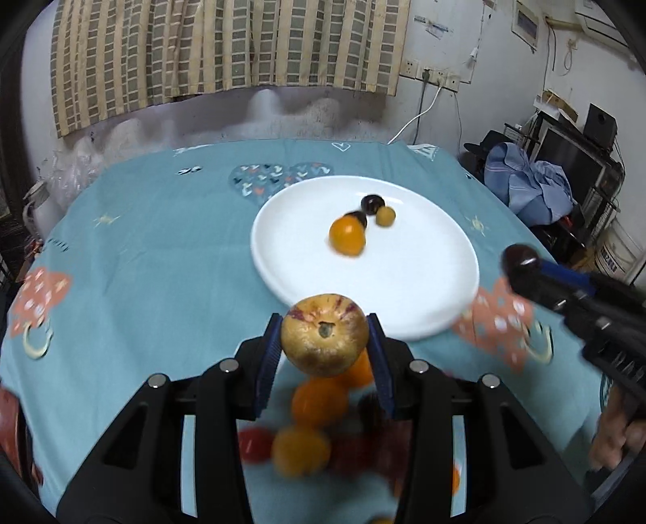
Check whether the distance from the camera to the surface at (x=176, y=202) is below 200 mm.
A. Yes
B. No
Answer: B
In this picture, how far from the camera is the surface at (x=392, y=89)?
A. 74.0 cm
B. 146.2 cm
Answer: A
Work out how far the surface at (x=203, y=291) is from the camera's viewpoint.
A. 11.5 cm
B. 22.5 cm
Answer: B
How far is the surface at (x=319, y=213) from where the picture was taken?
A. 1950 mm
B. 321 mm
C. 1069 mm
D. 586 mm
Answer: B
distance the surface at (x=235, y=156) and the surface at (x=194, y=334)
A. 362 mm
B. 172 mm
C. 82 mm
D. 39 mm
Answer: A
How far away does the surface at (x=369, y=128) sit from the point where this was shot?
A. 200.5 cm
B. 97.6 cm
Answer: B
